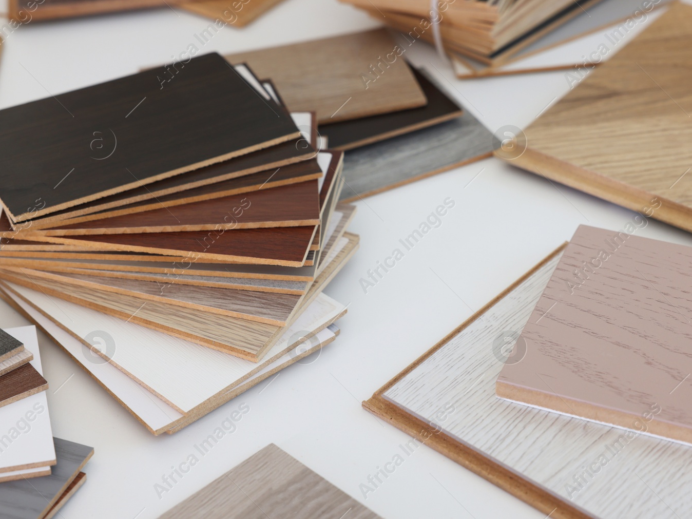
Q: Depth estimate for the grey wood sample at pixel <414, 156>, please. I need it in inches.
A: 21.3 inches
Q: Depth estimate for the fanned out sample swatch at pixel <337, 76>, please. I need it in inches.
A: 22.4 inches
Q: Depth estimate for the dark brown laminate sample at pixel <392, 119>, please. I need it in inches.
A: 21.6 inches
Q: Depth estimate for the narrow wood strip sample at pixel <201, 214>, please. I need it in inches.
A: 17.6 inches
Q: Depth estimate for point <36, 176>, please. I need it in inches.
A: 17.7 inches
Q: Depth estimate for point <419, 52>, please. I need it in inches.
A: 24.4 inches
